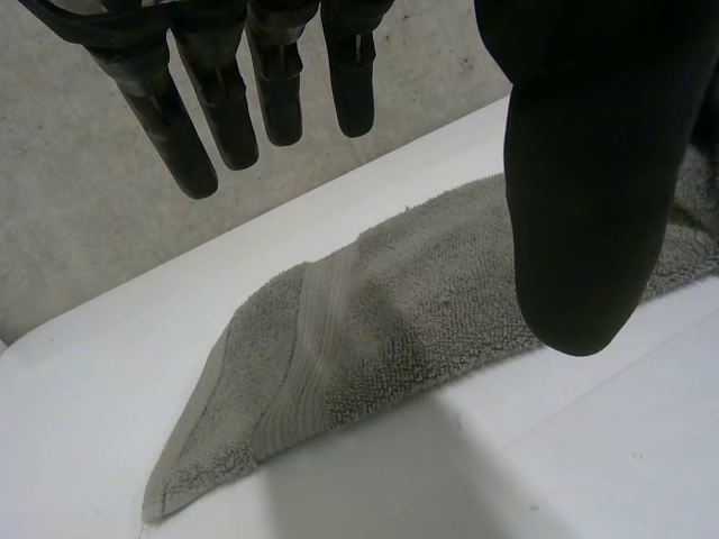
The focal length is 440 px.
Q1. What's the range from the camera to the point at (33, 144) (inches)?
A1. 21.2 inches.

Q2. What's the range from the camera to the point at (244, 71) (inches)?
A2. 23.1 inches.

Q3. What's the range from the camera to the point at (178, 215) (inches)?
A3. 24.5 inches.

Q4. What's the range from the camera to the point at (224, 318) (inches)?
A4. 16.0 inches.

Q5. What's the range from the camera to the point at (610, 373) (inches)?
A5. 9.2 inches.

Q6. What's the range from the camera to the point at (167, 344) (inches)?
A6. 16.0 inches.

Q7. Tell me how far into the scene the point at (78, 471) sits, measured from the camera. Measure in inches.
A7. 11.7 inches.

